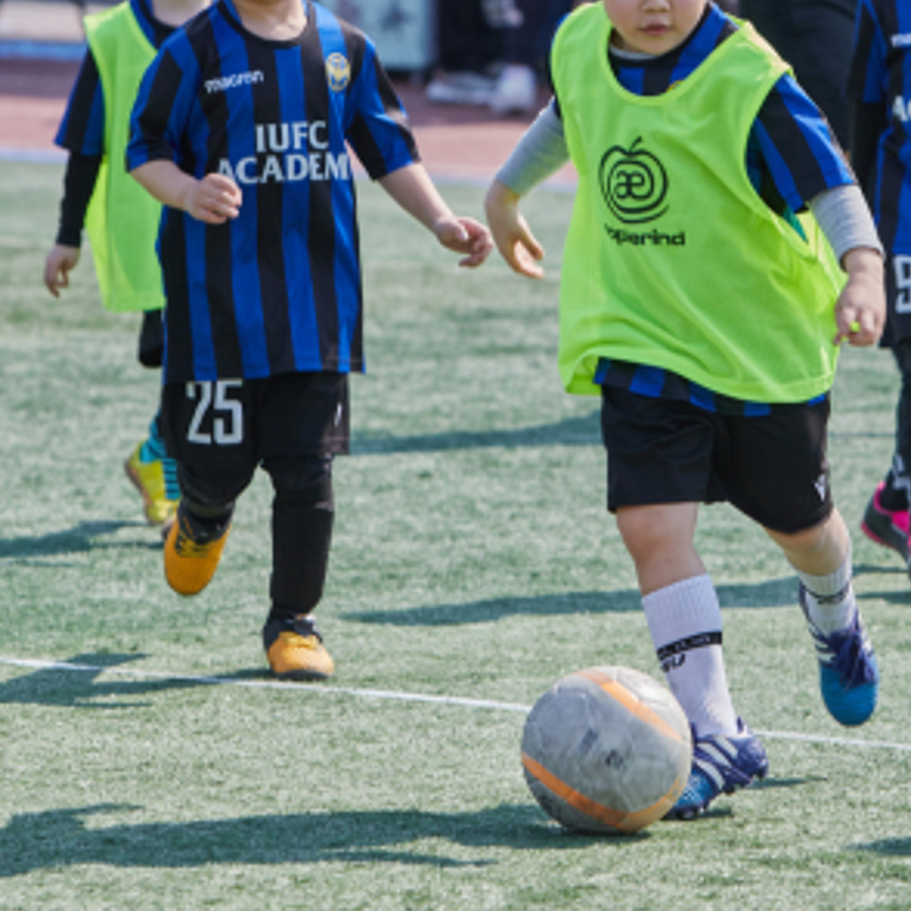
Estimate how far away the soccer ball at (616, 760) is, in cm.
774.2
